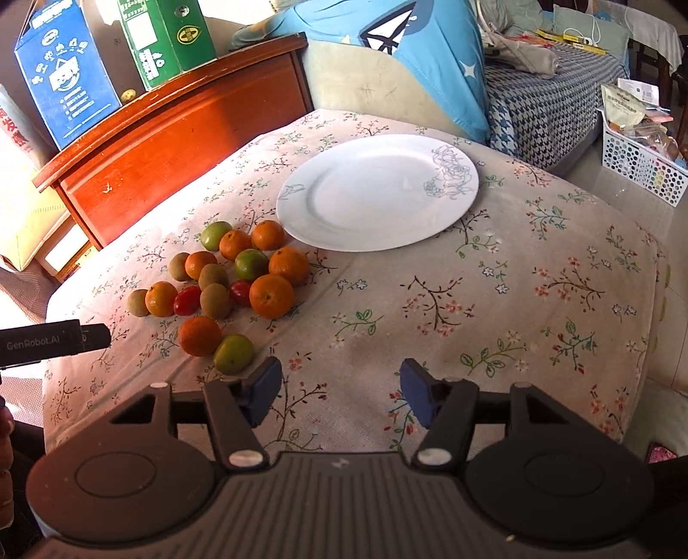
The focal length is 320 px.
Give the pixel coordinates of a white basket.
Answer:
(640, 159)

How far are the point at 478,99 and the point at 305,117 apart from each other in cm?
30.5

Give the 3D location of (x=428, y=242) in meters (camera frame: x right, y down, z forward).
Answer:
(0.073, -0.038, 0.255)

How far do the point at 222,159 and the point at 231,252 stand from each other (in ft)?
0.929

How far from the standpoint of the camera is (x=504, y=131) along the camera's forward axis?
0.374 m

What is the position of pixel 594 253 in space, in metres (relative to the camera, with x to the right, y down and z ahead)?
(0.215, -0.030, 0.205)

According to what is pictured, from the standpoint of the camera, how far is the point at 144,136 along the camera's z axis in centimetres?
37.2

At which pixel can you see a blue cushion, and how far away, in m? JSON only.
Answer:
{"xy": [413, 52], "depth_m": 0.303}

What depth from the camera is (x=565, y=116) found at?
0.519m

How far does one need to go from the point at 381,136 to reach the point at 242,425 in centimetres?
37.3

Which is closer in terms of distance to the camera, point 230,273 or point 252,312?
point 252,312

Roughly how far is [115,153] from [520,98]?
0.645 meters

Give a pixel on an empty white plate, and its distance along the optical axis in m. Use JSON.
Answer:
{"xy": [379, 189], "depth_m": 0.310}

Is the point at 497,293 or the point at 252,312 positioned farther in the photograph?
the point at 252,312

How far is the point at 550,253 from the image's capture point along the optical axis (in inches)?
8.50

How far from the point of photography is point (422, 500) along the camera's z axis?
4.4cm

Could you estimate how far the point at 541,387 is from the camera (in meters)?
0.158

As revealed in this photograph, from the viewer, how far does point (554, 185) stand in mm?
260

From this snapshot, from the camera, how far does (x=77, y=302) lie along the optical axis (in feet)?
1.064

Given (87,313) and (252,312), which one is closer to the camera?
(252,312)
